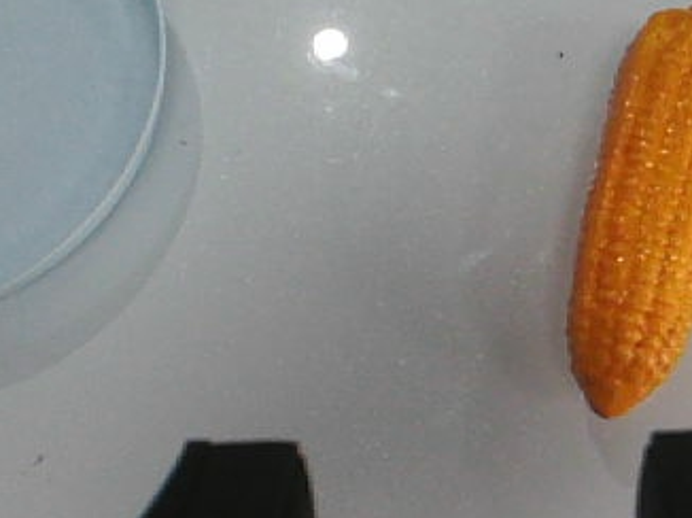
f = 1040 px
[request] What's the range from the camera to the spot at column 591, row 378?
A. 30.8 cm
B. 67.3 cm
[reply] A
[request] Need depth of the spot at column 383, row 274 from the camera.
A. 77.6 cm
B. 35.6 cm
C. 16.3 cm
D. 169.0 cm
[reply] B
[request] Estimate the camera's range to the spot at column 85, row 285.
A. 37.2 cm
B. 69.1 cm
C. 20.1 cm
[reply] A
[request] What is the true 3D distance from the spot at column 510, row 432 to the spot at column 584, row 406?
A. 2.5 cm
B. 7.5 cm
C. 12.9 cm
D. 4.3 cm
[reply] A
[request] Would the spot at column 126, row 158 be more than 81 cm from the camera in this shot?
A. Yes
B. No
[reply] B
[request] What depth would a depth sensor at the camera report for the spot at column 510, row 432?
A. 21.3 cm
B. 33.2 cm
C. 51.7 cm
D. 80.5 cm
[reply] B
